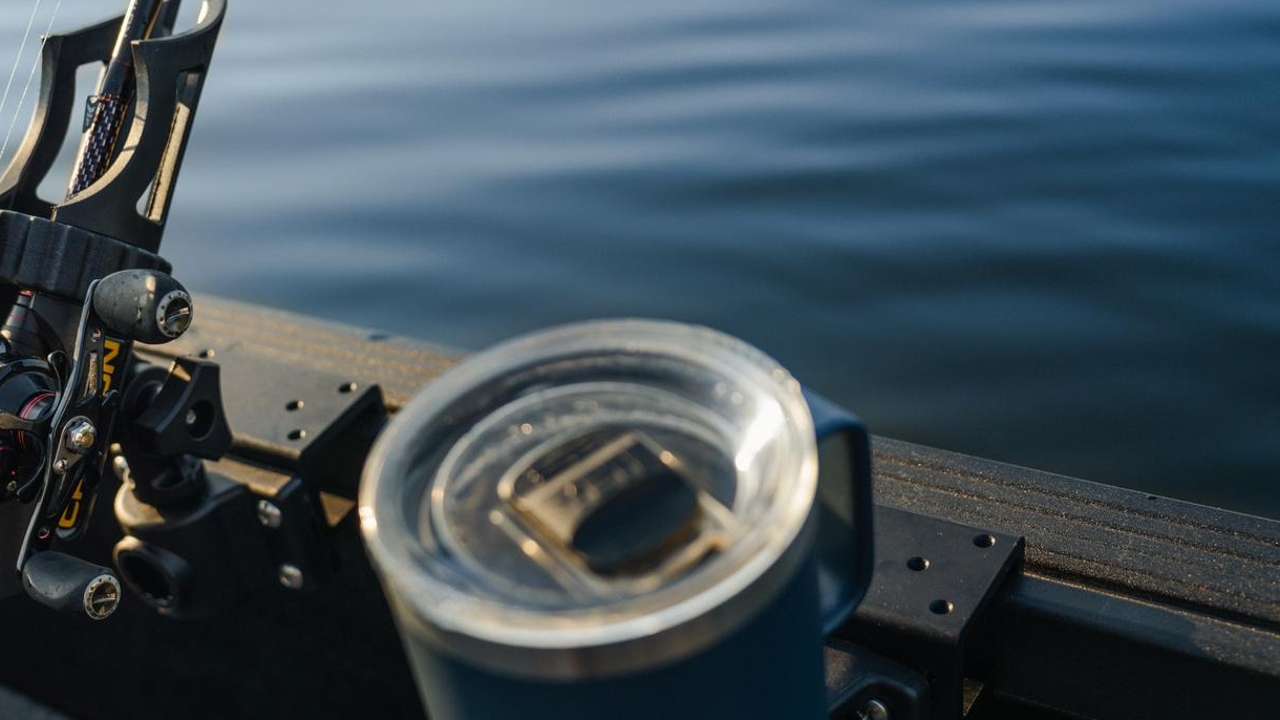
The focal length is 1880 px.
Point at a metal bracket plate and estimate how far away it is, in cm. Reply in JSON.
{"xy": [931, 616], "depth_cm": 49.1}
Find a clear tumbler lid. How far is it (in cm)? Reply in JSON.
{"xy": [591, 498], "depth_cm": 37.3}
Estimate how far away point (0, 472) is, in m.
0.502
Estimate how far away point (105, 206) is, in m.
0.515
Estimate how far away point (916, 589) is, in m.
0.502
